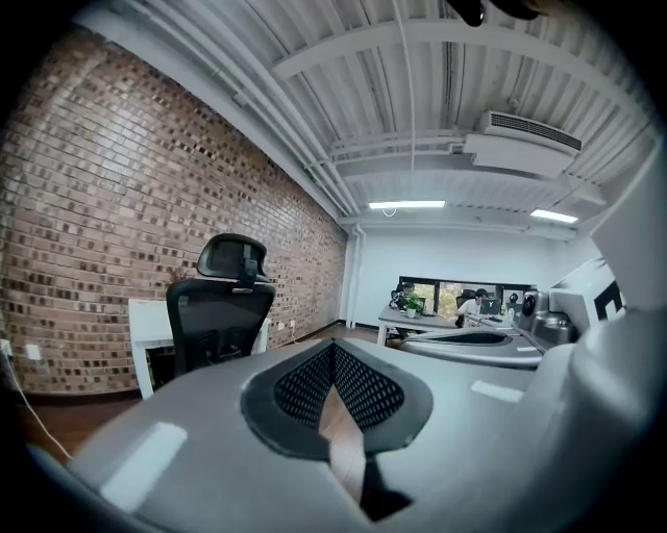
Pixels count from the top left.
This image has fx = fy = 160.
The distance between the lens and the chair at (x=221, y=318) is 0.55 metres.
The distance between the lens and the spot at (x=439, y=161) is 1.66 metres.
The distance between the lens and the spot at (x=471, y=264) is 2.85 metres.
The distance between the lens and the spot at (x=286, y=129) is 1.27 metres.
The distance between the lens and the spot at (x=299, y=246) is 2.24 metres.
